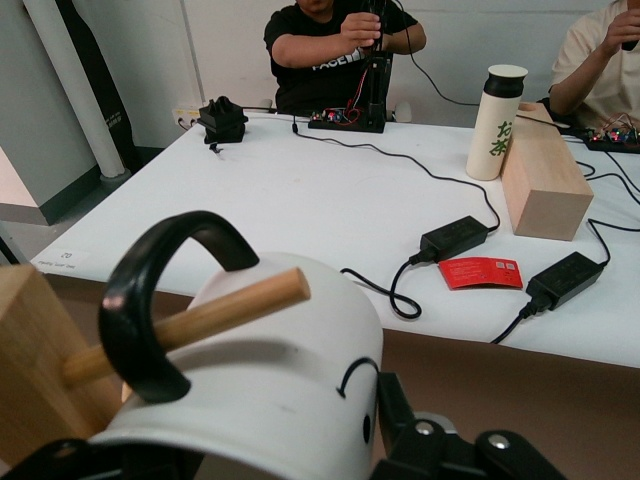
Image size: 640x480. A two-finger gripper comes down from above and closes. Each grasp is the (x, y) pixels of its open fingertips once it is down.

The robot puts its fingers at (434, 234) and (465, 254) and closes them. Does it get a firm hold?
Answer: Yes

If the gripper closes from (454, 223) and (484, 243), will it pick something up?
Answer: No

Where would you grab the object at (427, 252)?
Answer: [[416, 240], [447, 263]]

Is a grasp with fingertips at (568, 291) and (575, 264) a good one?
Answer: No

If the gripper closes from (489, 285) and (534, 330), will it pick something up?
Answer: No

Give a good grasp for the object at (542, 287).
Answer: [[532, 269], [587, 304]]

